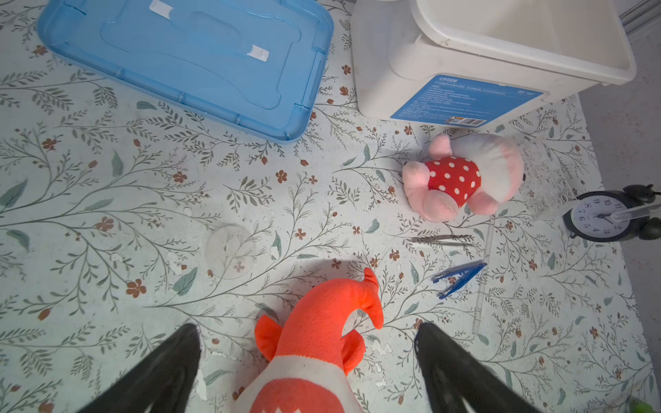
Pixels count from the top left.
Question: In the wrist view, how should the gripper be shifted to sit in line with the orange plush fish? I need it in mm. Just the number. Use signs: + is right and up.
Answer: -6, -138

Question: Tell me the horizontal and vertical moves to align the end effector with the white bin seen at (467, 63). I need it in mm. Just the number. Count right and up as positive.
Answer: 178, 103

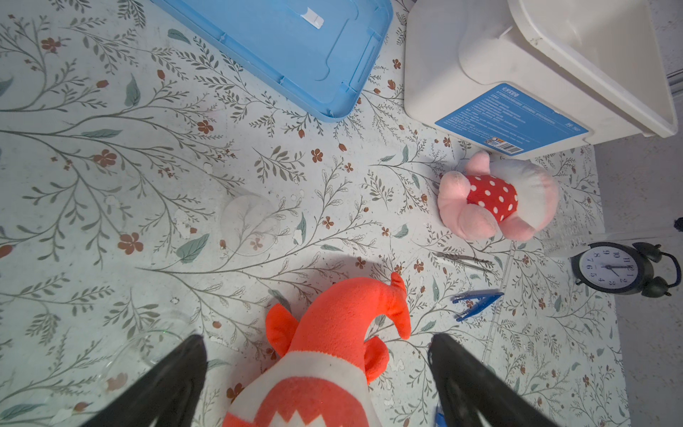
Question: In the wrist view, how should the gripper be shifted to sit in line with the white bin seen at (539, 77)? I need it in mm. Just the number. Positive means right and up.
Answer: 237, 92

